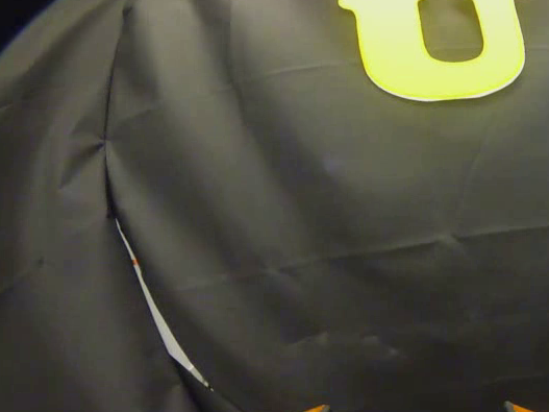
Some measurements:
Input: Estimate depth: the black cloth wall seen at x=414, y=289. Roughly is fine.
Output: 56 cm
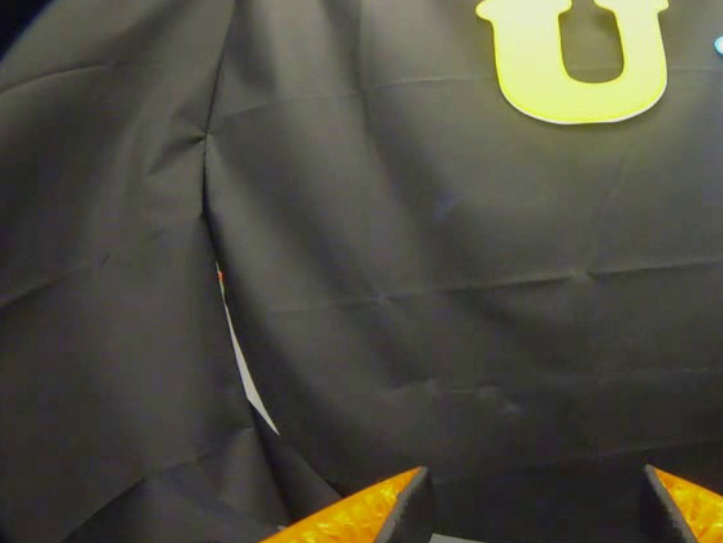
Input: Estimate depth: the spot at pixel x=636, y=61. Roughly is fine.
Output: 53 cm
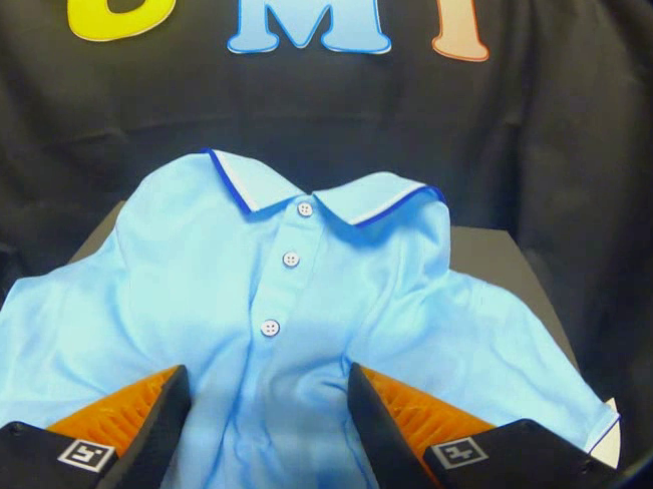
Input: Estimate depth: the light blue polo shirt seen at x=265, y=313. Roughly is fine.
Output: 17 cm
